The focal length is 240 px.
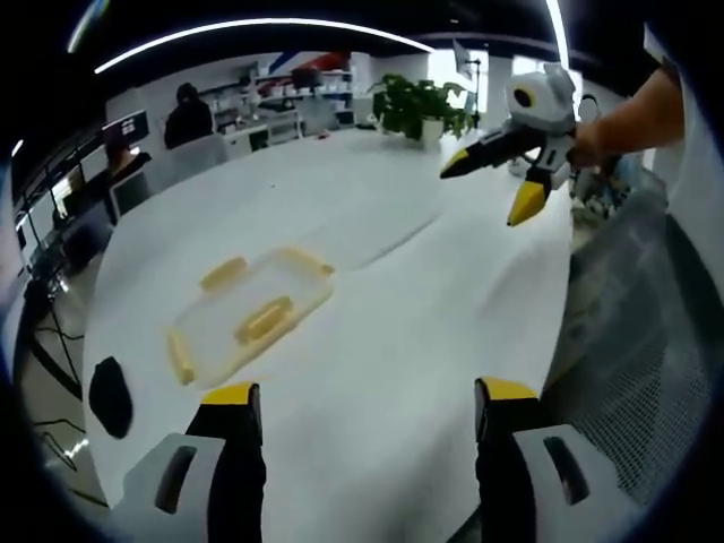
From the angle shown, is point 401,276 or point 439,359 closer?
point 439,359

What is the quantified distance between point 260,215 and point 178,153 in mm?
905

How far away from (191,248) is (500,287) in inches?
18.09

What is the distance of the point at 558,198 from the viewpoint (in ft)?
1.599

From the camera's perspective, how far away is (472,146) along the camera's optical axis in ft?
0.822

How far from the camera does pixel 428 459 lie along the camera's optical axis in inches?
4.89

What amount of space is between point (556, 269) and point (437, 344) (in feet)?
0.757

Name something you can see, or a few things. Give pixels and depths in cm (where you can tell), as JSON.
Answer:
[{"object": "green plant", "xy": [424, 108], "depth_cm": 65.0}, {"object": "seated person", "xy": [187, 119]}, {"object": "white table", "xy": [430, 306], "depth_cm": 23.2}, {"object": "clear plastic container", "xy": [251, 313]}]

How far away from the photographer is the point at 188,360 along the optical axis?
0.577 ft

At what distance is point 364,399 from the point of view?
0.163m

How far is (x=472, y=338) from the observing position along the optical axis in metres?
0.200

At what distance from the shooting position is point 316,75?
3.113 m

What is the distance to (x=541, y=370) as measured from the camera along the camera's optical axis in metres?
0.165

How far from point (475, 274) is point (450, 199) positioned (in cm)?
21.3

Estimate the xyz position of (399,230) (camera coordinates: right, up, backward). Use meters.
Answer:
(0.045, 0.060, -0.337)

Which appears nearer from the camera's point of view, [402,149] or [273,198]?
[273,198]

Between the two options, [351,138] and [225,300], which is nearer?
[225,300]

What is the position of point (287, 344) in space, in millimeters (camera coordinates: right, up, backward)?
(-72, -64, -200)
